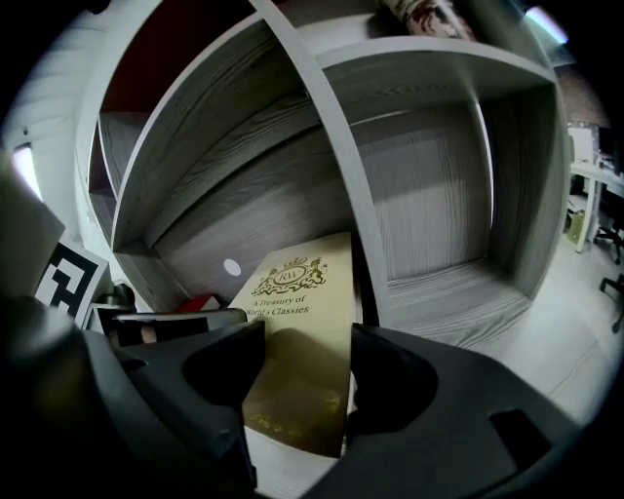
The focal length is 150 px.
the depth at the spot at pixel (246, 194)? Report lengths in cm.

About 23.0 centimetres.

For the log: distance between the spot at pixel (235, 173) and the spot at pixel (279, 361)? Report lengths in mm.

About 262 millimetres.

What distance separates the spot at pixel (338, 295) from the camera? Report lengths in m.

About 0.108 metres.

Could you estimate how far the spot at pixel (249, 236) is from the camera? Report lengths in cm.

About 27.2 centimetres.

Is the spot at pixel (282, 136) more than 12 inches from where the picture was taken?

No.

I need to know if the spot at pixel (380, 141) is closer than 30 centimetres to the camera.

Yes.

